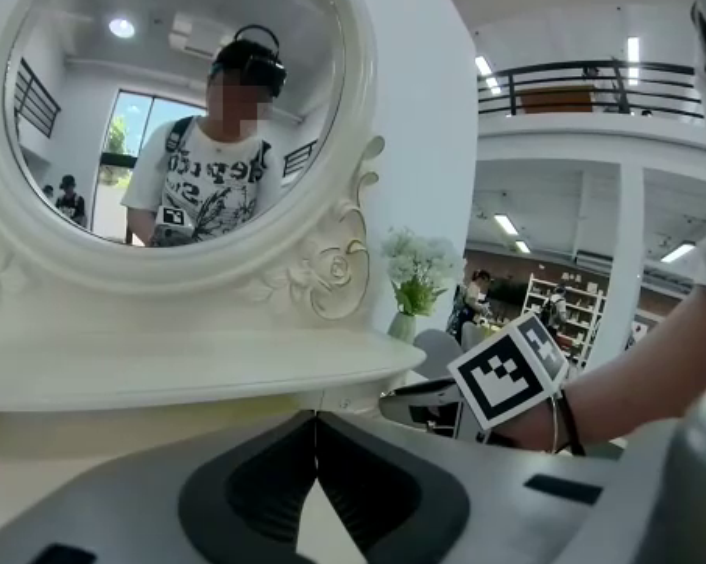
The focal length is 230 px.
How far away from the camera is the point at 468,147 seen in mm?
755

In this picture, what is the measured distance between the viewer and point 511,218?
4428 millimetres

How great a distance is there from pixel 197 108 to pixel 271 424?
0.344m

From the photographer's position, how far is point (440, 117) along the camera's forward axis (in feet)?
1.872

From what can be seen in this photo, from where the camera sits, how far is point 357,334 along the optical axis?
0.389 meters

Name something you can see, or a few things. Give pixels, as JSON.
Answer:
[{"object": "oval mirror", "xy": [178, 86]}]

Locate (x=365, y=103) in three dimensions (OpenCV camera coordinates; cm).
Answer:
(2.7, -27.9, 32.6)

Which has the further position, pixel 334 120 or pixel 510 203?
pixel 510 203

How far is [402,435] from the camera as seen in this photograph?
0.079m

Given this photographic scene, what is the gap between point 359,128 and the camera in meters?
0.326

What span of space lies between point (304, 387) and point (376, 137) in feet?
1.200

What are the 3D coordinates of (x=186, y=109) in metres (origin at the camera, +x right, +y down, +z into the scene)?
(-0.194, -0.217, 0.209)

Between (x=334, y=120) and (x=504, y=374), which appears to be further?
(x=334, y=120)

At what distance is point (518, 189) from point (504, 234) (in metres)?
1.749

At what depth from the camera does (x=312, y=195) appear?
0.297 meters

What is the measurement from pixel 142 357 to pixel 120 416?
65 mm

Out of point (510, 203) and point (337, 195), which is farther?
point (510, 203)

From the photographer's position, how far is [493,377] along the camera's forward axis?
0.546 feet
